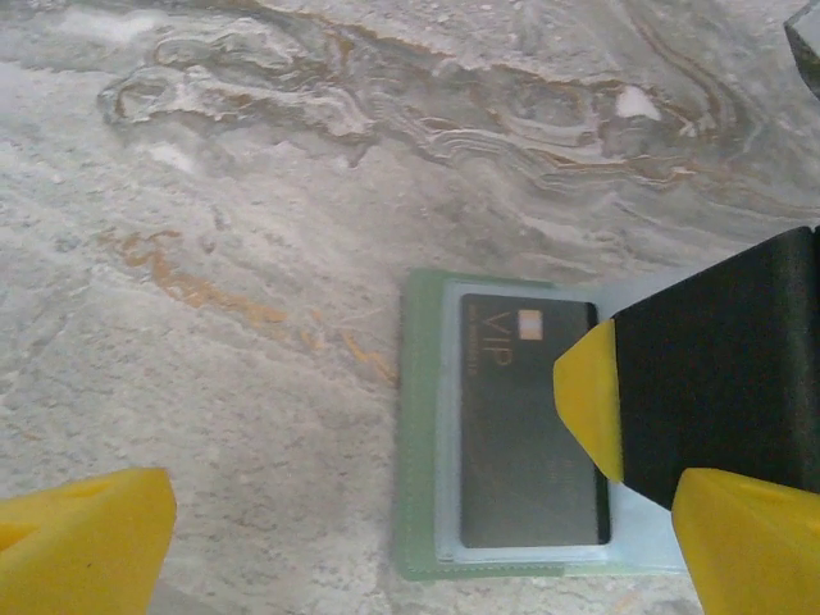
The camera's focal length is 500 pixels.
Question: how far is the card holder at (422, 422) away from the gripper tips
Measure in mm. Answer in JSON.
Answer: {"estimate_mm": 86}

